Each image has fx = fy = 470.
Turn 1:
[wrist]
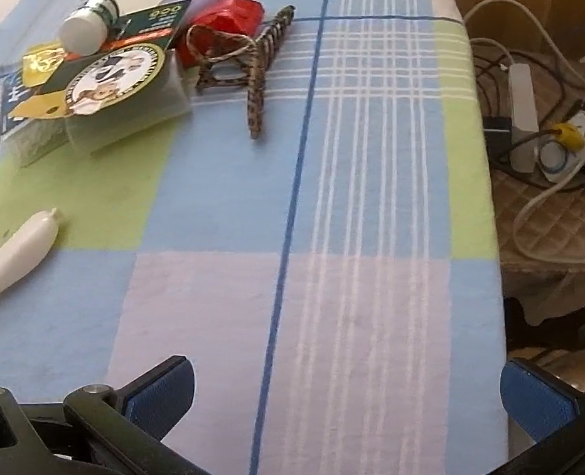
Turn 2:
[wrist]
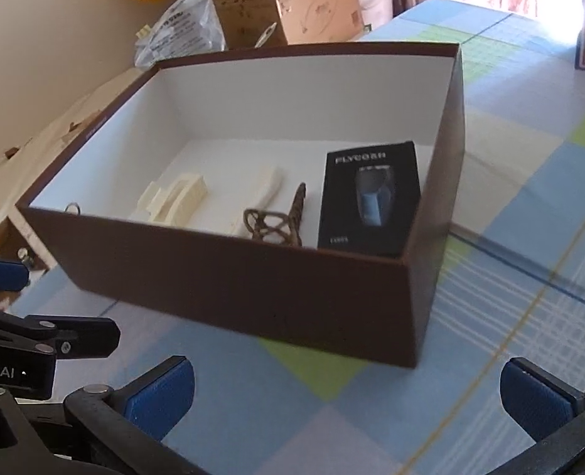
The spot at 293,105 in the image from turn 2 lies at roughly 481 millimetres from the camera.
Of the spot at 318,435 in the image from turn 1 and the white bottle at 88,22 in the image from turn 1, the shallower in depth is the spot at 318,435 in the image from turn 1.
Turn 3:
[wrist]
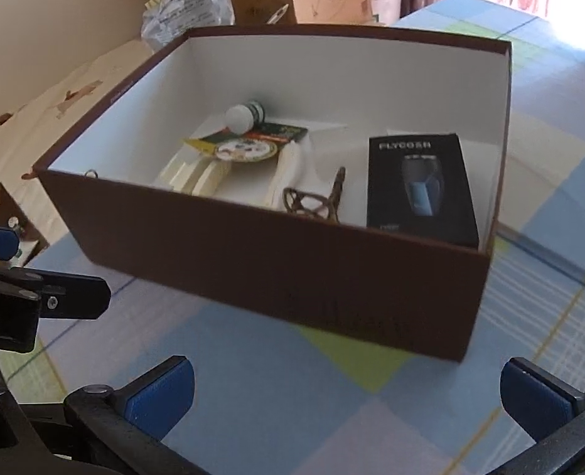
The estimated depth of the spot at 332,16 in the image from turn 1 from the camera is 292 millimetres.
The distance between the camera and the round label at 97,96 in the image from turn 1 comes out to 235 millimetres.
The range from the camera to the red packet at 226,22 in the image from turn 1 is 267 millimetres.
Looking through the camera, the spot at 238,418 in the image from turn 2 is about 308 millimetres away.
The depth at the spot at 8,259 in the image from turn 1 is 223 millimetres.
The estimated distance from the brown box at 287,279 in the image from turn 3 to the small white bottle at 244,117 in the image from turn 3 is 244 millimetres.
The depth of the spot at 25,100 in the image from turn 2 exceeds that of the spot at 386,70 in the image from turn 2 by 1049 millimetres.
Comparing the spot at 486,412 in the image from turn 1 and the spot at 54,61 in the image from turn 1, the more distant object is the spot at 54,61 in the image from turn 1.
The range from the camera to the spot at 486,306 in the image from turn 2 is 319 millimetres.
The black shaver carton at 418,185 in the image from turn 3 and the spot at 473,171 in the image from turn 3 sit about 95 millimetres from each other.
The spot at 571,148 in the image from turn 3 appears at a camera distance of 408 millimetres.
